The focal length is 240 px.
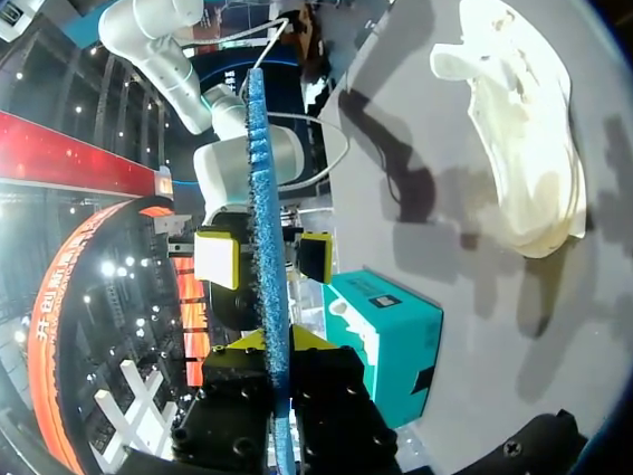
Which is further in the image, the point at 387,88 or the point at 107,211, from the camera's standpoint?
the point at 107,211

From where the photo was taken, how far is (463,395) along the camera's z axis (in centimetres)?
28.8

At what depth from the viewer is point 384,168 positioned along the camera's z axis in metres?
0.522

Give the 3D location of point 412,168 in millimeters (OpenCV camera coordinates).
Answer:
(189, -134, 421)

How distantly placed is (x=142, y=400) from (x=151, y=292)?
10.082ft

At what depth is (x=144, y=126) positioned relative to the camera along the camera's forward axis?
16.339ft

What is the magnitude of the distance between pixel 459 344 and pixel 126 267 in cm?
641.7

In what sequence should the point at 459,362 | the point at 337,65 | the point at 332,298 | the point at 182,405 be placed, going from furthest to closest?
1. the point at 182,405
2. the point at 337,65
3. the point at 332,298
4. the point at 459,362

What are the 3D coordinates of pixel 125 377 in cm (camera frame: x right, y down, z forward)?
(-429.6, 326.2, 336.3)

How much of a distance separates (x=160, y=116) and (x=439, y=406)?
8.503 meters

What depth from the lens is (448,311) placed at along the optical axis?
35.9cm

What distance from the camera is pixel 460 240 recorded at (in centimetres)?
32.4

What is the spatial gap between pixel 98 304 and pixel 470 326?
19.119 feet

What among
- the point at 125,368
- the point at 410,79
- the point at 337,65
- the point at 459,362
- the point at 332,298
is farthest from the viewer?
the point at 125,368

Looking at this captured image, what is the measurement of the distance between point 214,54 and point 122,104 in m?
4.628

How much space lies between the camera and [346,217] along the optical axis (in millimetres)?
823

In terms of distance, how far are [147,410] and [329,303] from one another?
6.253 meters

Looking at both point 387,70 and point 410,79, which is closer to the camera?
point 410,79

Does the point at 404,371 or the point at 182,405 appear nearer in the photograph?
the point at 404,371

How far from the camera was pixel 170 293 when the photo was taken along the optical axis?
19.909 feet

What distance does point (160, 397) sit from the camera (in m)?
4.422

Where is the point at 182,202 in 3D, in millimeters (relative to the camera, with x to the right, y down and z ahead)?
(-1288, -342, 2011)

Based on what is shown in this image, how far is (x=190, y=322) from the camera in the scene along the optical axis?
243.41 inches
